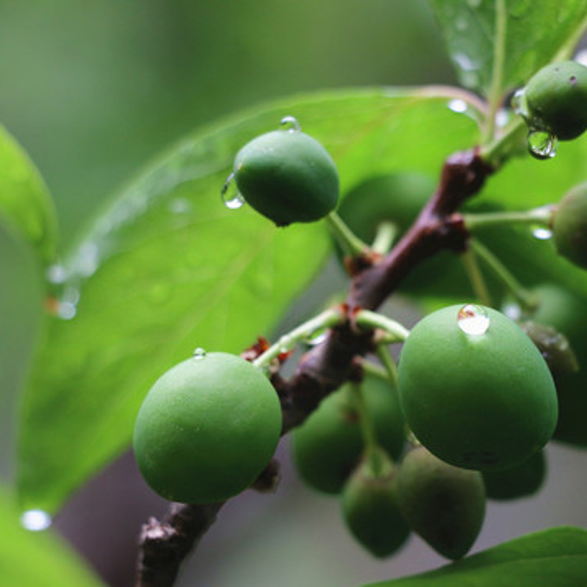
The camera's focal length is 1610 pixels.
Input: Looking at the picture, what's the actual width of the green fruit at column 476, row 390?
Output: 0.5 in
